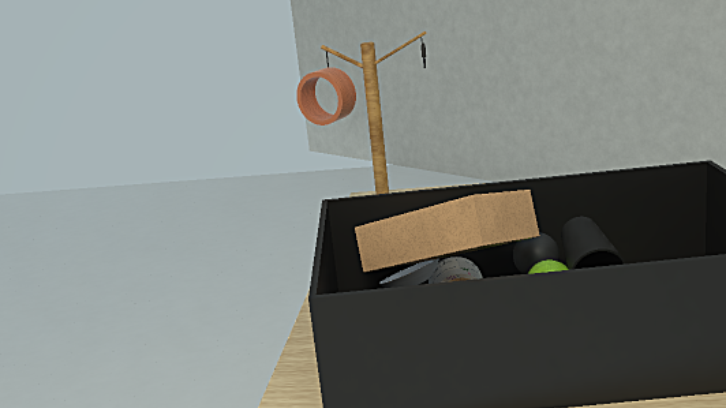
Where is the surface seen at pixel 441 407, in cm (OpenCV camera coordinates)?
(9.2, 23.8, 102.3)

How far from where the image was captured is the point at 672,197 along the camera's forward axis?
136.0 centimetres

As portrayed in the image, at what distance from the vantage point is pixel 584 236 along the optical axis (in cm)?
117.7

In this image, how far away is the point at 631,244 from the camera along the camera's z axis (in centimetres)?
138.2

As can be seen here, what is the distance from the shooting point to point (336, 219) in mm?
1367

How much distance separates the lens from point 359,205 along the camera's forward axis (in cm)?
136.1

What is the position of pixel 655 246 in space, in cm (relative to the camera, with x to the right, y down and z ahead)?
(46.1, 6.7, 138.2)

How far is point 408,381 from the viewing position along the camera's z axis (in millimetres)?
1013

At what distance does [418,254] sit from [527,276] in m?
0.202

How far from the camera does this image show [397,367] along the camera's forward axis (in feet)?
3.307

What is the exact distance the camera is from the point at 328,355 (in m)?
1.003
